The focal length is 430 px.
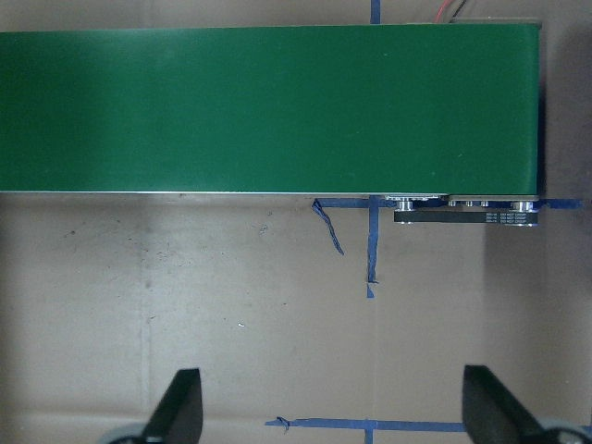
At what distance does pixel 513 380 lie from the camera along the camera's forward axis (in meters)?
0.455

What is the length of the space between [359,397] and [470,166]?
27.0 centimetres

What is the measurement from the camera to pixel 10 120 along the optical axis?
0.400 meters

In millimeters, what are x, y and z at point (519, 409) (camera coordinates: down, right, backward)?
(52, 59, -115)

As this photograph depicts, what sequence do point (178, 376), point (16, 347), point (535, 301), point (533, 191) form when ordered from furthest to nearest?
point (16, 347) > point (535, 301) > point (533, 191) > point (178, 376)

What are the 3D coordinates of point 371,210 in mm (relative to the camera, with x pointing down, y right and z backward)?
(-9, 74, -456)

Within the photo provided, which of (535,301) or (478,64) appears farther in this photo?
(535,301)

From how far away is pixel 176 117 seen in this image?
392 mm

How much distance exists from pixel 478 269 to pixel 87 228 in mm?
428

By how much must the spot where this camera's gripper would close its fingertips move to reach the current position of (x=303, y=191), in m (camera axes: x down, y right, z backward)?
(-0.085, -0.009, -0.227)

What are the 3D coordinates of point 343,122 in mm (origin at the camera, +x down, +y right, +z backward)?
(-87, 38, -385)

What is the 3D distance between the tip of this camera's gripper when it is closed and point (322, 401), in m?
0.338

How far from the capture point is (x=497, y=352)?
455 millimetres

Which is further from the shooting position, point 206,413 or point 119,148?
point 206,413

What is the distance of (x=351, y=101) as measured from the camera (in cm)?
38.4

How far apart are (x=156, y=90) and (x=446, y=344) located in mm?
389

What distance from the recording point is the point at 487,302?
0.454 metres

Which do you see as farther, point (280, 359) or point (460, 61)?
point (280, 359)

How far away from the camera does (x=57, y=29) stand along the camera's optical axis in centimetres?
46.9

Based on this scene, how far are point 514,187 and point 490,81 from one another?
9.5 cm

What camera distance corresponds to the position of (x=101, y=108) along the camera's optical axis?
1.295 ft

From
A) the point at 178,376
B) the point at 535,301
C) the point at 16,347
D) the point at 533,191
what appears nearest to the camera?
the point at 178,376

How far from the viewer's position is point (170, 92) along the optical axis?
0.391 meters

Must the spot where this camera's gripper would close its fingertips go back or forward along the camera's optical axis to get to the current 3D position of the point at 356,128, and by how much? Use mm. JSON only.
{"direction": "forward", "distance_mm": 224}

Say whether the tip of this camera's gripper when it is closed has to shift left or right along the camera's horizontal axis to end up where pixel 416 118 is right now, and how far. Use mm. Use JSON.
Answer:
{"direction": "right", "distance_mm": 92}

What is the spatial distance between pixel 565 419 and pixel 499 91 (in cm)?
35.2

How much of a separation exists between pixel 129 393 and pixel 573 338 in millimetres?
487
